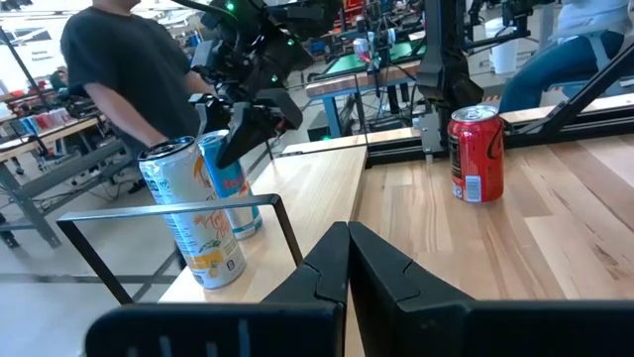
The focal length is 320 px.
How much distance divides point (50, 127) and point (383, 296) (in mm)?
3651

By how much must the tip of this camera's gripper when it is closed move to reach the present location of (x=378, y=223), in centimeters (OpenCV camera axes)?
(7.5, 4.1, 34.8)

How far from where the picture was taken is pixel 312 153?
651 mm

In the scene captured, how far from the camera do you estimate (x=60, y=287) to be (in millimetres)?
2095

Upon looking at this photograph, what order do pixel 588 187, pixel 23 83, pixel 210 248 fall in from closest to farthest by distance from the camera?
pixel 210 248, pixel 588 187, pixel 23 83

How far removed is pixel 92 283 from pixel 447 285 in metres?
2.552

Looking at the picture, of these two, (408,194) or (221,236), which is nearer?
(221,236)

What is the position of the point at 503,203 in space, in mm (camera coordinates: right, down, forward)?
(247, 30, 427)

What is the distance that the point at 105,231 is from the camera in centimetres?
272.6

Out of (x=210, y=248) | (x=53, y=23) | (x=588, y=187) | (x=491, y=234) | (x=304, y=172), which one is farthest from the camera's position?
(x=53, y=23)

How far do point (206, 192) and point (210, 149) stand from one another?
74 millimetres

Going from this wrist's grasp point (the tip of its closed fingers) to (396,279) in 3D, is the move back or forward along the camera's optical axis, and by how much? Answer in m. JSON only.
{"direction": "back", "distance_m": 0.043}

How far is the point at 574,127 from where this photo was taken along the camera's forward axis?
528 mm

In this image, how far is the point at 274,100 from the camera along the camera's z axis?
0.358 meters

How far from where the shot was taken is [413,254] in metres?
0.385

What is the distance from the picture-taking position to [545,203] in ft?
1.333

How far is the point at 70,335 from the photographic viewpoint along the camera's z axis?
1.656 meters

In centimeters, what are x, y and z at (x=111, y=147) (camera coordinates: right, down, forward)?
(-213.5, -35.1, 327.0)

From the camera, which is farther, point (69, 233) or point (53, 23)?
point (53, 23)

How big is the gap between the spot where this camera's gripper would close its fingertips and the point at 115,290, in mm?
295

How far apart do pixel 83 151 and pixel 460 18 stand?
154.23 inches

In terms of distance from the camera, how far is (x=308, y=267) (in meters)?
0.072

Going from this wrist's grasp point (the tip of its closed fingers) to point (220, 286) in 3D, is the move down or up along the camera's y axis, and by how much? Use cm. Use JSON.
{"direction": "down", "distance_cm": 9.4}

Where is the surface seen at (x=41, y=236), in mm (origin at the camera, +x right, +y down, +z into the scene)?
(-2568, 508, 2932)

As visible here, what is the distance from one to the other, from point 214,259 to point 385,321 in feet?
0.984

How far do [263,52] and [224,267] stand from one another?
26.9cm

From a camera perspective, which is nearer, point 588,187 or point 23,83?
point 588,187
